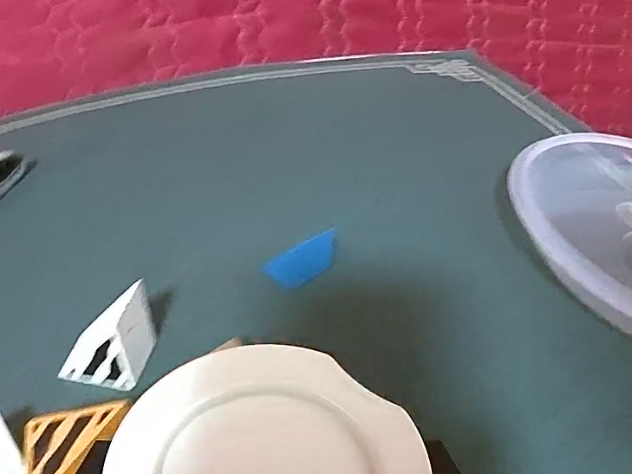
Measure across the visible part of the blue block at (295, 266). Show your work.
Physical size: about 3.7 cm
Opposite edges: (274, 279), (333, 245)
Apparent size = sqrt((333 - 274)^2 + (279 - 245)^2) = 68 px
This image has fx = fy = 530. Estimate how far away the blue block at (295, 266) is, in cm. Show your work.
Depth = focal length * physical size / apparent size = 530 * 3.7 / 68 = 28.8 cm
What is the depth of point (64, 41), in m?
0.487
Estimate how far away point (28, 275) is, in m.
0.305
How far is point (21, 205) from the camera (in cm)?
36.7
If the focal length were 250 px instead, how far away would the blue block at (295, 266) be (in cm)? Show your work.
Depth = focal length * physical size / apparent size = 250 * 3.7 / 68 = 13.6 cm
